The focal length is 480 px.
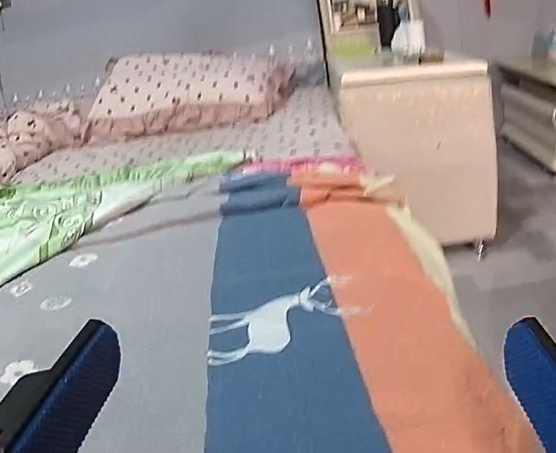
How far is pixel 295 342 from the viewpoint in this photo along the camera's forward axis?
0.429 meters

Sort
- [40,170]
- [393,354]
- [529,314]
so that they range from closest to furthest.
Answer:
[393,354] < [529,314] < [40,170]

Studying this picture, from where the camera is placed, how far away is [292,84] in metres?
1.987

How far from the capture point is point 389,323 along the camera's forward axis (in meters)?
0.433

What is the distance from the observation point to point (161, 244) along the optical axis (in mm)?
708

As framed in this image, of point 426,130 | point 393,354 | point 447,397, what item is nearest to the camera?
point 447,397

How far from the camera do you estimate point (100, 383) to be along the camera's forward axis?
0.345 ft

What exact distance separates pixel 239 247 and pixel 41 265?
34.6cm

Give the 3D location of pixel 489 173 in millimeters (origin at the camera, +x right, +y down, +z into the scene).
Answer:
(639, -153, 1350)

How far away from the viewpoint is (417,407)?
13.09 inches

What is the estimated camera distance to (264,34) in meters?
1.986

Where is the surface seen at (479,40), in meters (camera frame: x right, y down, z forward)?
(1.062, -0.978, 2.246)

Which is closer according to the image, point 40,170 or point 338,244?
point 338,244

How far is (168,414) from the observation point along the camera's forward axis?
378mm

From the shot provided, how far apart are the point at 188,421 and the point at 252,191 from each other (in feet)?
1.612

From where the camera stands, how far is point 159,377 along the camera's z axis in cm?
42.6

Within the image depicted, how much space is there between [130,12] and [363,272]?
2.086 metres

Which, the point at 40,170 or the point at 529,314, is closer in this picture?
the point at 529,314

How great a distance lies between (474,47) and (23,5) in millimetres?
2562

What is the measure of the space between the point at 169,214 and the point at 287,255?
0.968 ft

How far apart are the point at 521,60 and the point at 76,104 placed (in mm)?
2210

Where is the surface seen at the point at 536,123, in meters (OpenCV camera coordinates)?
(1.208, -0.469, 1.972)

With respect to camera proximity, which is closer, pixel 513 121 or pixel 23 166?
pixel 23 166
